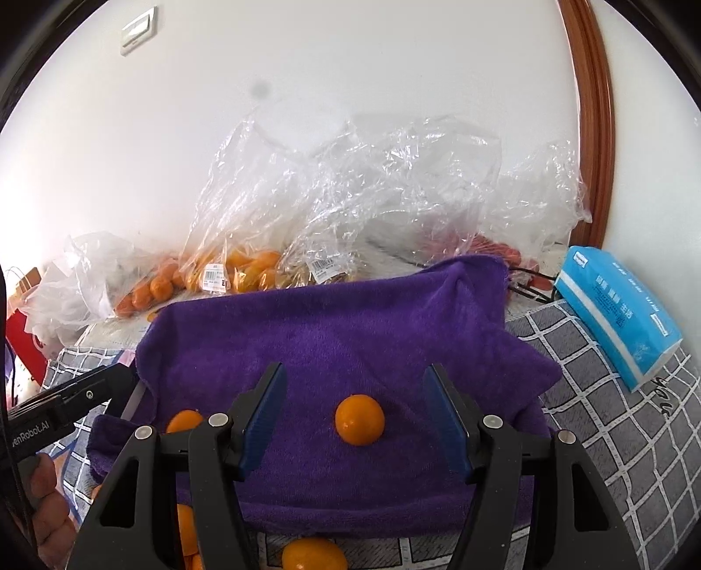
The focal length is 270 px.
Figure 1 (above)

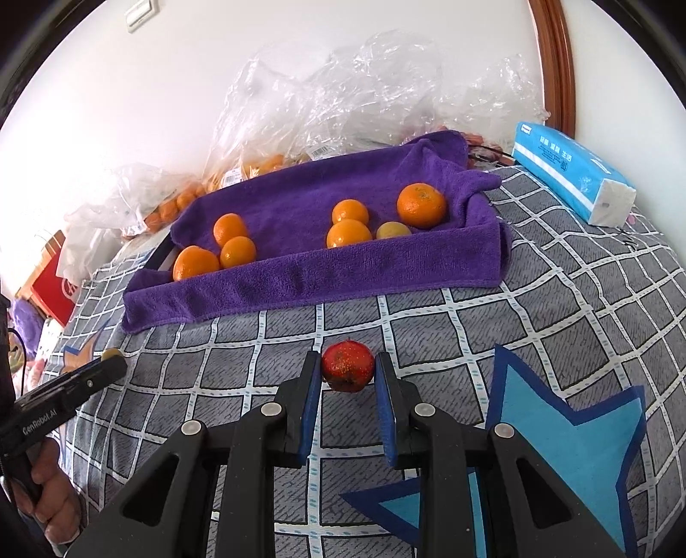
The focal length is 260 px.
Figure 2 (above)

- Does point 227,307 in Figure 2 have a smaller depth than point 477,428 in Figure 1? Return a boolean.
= false
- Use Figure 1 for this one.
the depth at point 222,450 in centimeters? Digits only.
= 6.2
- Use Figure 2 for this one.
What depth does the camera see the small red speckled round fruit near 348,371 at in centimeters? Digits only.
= 10.7
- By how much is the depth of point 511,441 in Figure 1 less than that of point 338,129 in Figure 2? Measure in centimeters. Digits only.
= 25.3
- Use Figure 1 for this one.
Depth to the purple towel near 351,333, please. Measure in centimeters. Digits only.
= 24.7
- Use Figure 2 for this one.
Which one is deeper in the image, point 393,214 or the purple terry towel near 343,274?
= point 393,214
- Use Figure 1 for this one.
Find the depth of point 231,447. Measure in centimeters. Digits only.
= 6.5
